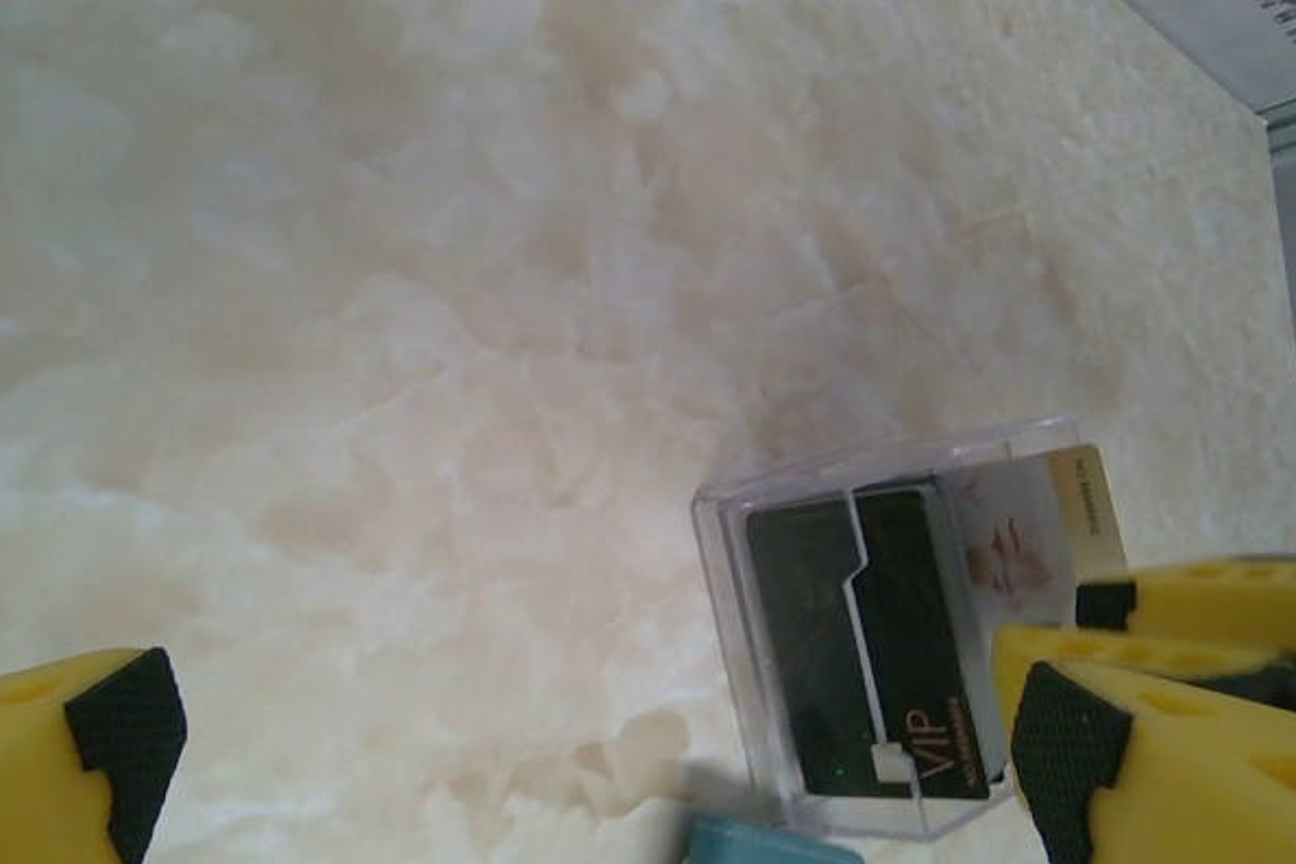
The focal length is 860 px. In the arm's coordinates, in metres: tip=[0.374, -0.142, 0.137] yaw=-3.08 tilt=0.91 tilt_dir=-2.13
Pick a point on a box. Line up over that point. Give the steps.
Box: at (726, 577)
Where the gripper would land: (268, 644)
Error right in the picture ≈ 0.138 m
Error up in the picture ≈ 0.018 m
Picture right, in the arm's axes = (cos(yaw), sin(yaw)) = (cos(-3.08), sin(-3.08)) = (-0.998, -0.062)
Picture up, in the arm's axes = (-sin(yaw), cos(yaw)) = (0.062, -0.998)
Move = error right · picture right + error up · picture up = 0.138 · (-0.998, -0.062) + 0.018 · (0.062, -0.998) = (-0.137, -0.027) m
New position = tip + move = (0.374, -0.142) + (-0.137, -0.027) = (0.237, -0.169) m
Distance to move = √((-0.137)² + (-0.027)²) = 0.140 m
Lined up before the move (within 0.02 m)? 0.140 ≥ 0.02, so no
